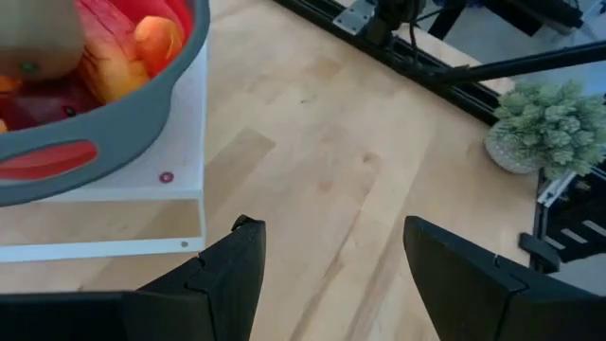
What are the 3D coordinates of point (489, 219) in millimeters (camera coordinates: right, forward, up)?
(261, 432, -65)

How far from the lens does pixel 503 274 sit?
65 millimetres

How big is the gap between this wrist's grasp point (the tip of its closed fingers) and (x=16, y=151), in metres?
0.120

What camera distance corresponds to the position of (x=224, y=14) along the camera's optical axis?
0.533 meters

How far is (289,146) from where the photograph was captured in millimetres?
417

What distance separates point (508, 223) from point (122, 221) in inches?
19.58

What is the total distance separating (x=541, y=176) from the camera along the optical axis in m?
0.503

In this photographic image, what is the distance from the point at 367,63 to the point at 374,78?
0.036m

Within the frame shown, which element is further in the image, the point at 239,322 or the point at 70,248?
the point at 70,248

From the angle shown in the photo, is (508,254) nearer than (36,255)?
No

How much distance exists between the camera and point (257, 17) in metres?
0.549

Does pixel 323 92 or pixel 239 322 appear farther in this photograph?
pixel 323 92

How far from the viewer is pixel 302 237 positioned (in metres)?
0.354

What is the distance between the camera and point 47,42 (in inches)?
5.70

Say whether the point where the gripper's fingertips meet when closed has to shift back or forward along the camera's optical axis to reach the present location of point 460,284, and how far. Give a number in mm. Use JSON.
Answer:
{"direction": "back", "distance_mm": 36}

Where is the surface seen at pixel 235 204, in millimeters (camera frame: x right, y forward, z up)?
(-81, 356, -36)

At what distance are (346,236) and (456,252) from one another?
29.6 centimetres

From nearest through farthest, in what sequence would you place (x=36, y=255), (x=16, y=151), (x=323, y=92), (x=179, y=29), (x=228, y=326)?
(x=228, y=326)
(x=16, y=151)
(x=179, y=29)
(x=36, y=255)
(x=323, y=92)

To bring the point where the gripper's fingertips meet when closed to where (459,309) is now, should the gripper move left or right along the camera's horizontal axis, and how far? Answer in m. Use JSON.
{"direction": "right", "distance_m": 0.028}

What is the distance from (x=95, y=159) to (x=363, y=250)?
0.988 feet

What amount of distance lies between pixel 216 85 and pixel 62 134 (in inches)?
13.52

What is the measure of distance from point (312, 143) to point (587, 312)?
0.392 metres

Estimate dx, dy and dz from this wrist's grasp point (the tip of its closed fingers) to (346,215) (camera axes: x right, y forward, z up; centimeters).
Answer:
(4.0, 27.2, -3.3)

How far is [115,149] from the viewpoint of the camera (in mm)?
124

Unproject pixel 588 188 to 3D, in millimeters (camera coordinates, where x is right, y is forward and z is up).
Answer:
(496, 531, -25)

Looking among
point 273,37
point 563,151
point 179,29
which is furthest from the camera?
point 273,37

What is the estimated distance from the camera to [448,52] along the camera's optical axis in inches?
24.39
